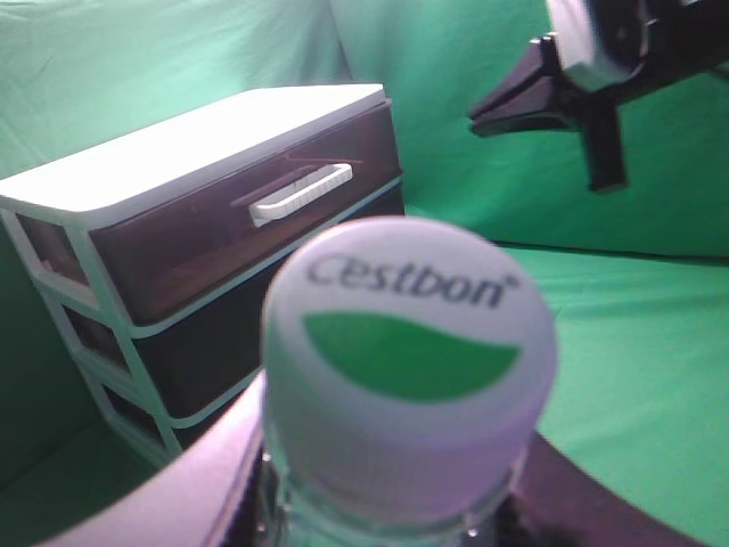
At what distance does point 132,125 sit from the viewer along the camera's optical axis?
62.2 cm

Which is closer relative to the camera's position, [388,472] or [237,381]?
[388,472]

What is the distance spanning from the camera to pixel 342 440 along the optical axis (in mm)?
61

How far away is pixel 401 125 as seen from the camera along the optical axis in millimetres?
835

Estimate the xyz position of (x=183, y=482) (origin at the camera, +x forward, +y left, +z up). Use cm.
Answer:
(7.3, 2.3, -2.9)

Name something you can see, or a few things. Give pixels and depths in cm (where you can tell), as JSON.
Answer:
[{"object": "reddish-pink top drawer", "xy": [216, 228], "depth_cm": 45.8}, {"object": "water bottle", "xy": [408, 342]}]

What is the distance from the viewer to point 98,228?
39.3cm

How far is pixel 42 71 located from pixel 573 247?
0.653 meters

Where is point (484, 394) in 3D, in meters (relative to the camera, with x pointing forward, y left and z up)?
(0.059, -0.013, -0.015)

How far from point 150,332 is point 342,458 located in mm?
401

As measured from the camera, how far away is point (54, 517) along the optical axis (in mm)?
531

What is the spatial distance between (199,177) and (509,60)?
1.414 ft

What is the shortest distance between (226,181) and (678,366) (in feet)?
1.471

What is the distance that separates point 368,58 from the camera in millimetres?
810

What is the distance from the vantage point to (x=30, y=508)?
1.792 feet

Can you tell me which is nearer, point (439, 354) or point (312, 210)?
point (439, 354)

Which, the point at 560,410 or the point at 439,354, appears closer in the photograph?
the point at 439,354

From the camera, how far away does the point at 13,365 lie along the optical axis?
561 millimetres
